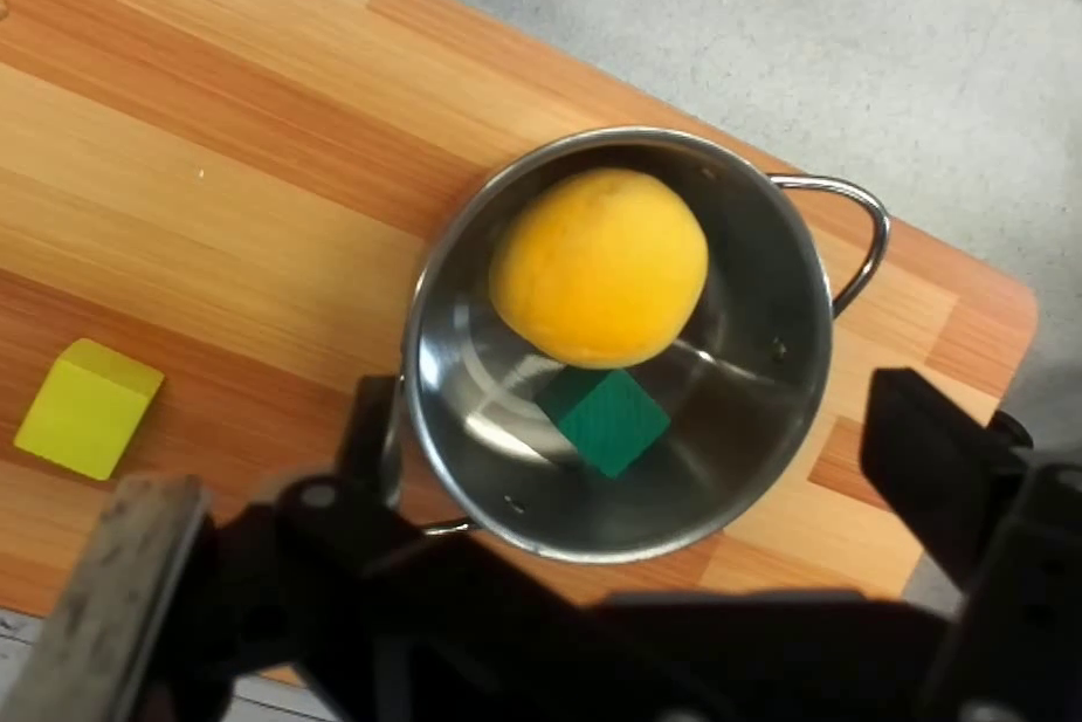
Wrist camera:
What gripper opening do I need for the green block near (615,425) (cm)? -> 3.9 cm
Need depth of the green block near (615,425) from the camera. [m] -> 0.285 m
